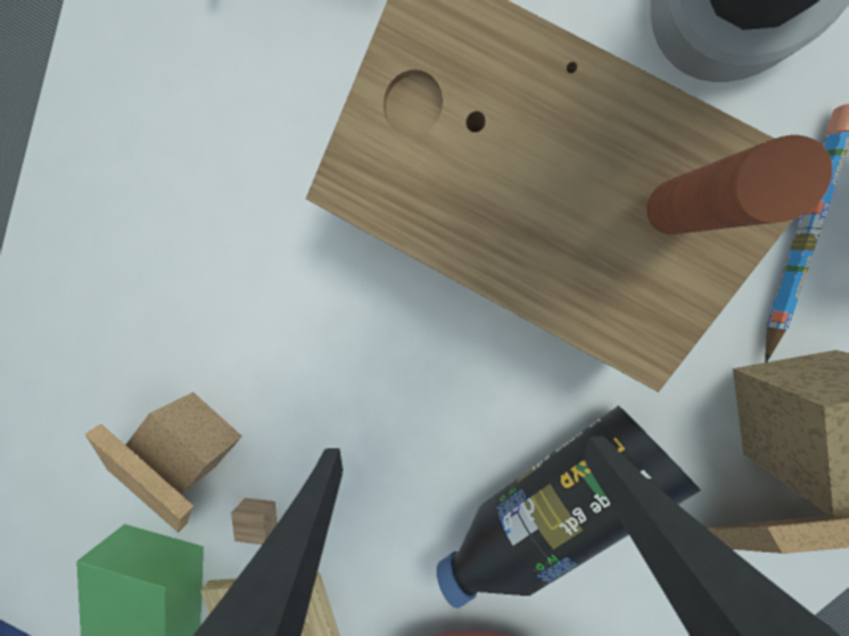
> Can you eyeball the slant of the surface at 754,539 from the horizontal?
About 90 deg
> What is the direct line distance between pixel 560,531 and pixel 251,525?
About 24.0 cm
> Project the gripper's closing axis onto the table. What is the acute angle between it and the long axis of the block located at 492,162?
About 30 deg
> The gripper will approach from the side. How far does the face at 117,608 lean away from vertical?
About 90 deg
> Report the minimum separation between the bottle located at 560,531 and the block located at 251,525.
About 14.3 cm
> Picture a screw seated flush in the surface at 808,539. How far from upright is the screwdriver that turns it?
About 44 deg
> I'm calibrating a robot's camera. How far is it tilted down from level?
About 77 deg
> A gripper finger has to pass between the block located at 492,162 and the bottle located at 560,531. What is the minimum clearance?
About 2.3 cm
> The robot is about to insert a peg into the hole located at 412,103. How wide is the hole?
About 3.0 cm
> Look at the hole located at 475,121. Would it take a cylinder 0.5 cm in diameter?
Yes
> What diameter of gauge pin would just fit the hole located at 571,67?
About 0.5 cm
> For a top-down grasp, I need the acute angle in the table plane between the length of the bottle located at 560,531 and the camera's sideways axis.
About 44 deg
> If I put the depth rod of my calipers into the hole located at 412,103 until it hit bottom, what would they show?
About 0.5 cm
